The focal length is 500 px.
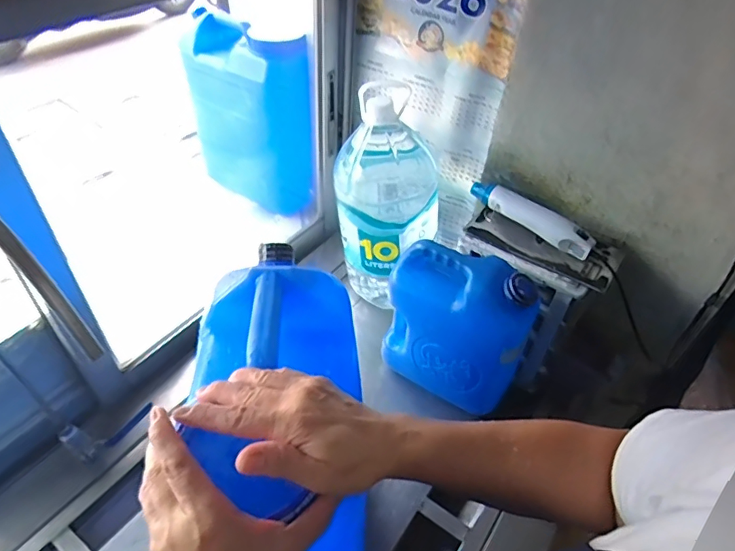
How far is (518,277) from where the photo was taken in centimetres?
71.1

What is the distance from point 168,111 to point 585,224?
1.967 metres

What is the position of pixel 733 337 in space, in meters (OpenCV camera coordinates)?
(1.314, 0.223, 1.801)

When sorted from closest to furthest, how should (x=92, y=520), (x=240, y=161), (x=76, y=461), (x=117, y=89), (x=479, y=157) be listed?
(x=92, y=520)
(x=76, y=461)
(x=479, y=157)
(x=240, y=161)
(x=117, y=89)

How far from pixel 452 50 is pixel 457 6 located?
6.7cm

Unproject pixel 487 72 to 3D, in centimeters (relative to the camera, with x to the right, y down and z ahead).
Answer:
(19.7, -33.4, 82.7)

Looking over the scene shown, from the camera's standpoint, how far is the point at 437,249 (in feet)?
2.499

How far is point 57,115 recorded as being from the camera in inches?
92.53

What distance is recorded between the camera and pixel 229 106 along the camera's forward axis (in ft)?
3.454

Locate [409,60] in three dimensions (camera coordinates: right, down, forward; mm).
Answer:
(76, -386, 899)

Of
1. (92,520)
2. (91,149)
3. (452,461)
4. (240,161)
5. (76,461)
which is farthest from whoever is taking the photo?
(91,149)

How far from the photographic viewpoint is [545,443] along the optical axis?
0.393 metres

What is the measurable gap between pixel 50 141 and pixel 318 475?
94.85 inches

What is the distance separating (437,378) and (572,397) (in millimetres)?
239

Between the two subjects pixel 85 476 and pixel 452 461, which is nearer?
pixel 452 461

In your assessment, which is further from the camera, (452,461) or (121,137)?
(121,137)

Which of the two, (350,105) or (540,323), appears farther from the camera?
(350,105)

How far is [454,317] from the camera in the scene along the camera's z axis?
75.4 cm

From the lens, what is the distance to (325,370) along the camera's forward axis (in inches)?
20.74

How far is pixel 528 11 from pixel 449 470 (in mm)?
666

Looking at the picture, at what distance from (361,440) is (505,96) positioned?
0.643 m

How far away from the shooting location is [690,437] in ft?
1.048

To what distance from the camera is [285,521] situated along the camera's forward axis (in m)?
0.333
